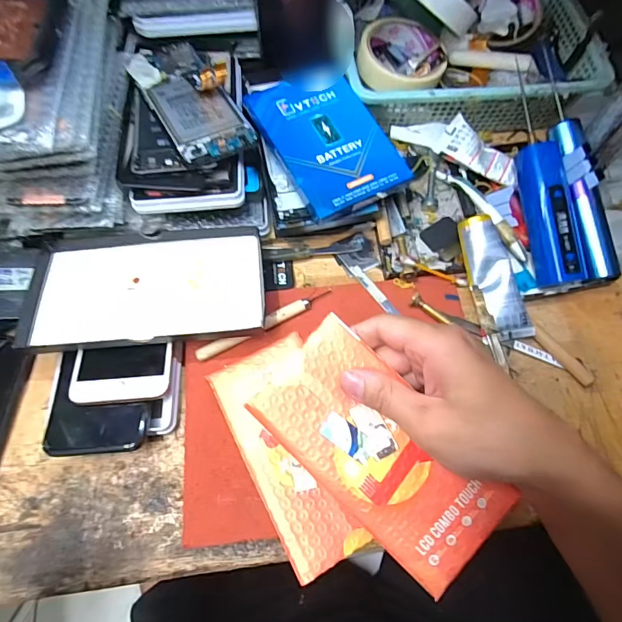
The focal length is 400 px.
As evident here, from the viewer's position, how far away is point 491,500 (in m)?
0.258

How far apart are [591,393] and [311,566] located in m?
0.271

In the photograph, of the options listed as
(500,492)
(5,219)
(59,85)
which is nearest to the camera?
(500,492)

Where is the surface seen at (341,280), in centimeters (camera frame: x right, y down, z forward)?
(2.9, -2.9, 39.3)

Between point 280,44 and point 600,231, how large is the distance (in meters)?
0.345

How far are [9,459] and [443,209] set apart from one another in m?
0.453

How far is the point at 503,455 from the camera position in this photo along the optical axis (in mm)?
207

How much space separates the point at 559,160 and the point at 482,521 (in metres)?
0.317

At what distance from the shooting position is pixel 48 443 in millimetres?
309

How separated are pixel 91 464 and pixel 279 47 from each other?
1.344 ft

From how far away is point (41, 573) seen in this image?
29.1 cm

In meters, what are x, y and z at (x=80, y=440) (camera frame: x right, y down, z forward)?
(-0.174, 0.098, 0.306)

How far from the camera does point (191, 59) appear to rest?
1.273ft

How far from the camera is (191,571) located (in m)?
0.296

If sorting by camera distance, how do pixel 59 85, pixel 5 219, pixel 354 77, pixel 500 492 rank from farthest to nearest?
pixel 354 77 > pixel 5 219 > pixel 59 85 > pixel 500 492

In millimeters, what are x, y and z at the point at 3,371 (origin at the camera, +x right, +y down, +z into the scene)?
(-263, 51, 346)

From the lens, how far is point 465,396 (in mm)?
218

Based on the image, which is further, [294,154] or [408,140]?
[408,140]

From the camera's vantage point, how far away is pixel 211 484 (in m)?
0.314

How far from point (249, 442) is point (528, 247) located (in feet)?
1.034

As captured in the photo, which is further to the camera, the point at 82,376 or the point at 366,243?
the point at 366,243

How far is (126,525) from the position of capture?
304 millimetres
